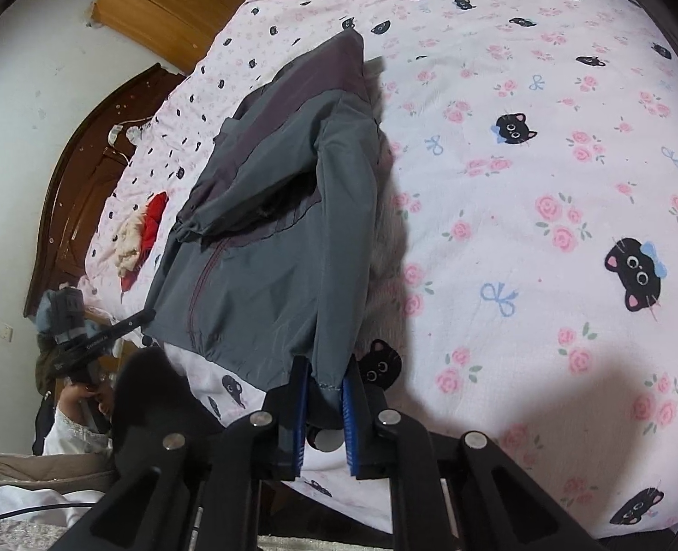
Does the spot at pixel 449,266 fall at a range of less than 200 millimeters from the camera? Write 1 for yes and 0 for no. 1
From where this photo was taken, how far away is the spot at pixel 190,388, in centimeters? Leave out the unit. 27.0
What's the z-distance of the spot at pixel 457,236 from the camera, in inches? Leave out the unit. 5.4
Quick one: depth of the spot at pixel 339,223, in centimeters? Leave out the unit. 14.1
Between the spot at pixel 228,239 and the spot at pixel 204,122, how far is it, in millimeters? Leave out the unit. 777
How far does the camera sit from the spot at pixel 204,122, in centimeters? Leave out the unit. 76.4
